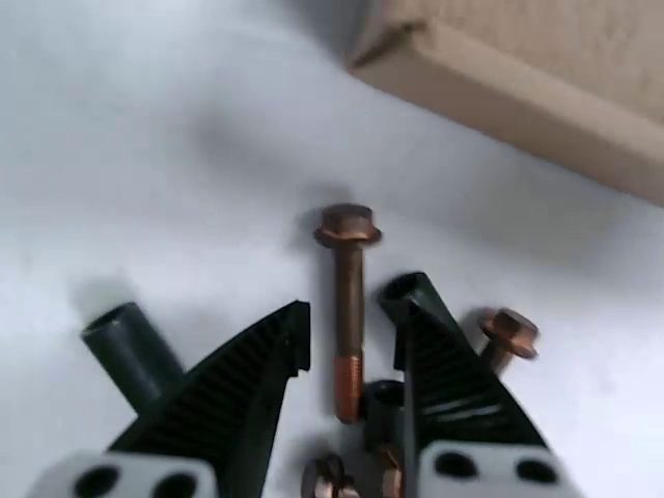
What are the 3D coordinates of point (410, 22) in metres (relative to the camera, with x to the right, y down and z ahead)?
(0.014, -0.040, 0.083)

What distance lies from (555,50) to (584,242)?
0.216ft

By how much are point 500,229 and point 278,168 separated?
7.8 centimetres

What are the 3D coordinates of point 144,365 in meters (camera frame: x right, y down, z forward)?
(-0.055, 0.034, 0.136)

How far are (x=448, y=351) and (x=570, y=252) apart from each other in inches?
3.39

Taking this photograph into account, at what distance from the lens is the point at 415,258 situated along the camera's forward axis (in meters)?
0.160

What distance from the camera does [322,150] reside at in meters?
0.149

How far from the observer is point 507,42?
0.483 ft

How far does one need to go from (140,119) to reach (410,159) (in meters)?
0.084

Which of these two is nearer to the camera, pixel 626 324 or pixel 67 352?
pixel 67 352

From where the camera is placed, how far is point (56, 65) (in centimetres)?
13.5

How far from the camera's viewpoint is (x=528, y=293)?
6.59 inches

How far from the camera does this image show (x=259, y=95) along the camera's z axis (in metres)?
0.143

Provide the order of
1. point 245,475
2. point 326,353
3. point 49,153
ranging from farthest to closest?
1. point 326,353
2. point 49,153
3. point 245,475

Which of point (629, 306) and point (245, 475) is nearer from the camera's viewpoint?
point (245, 475)

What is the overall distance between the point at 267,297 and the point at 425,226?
0.058 m

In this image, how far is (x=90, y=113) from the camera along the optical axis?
0.138 meters

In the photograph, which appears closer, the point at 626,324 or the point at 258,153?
the point at 258,153

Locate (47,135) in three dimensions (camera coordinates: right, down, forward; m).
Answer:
(-0.084, -0.033, 0.138)

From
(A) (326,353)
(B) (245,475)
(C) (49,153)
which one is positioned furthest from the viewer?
(A) (326,353)

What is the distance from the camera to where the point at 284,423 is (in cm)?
16.6

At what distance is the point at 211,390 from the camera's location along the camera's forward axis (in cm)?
9.7

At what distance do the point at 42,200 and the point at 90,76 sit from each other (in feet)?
0.130
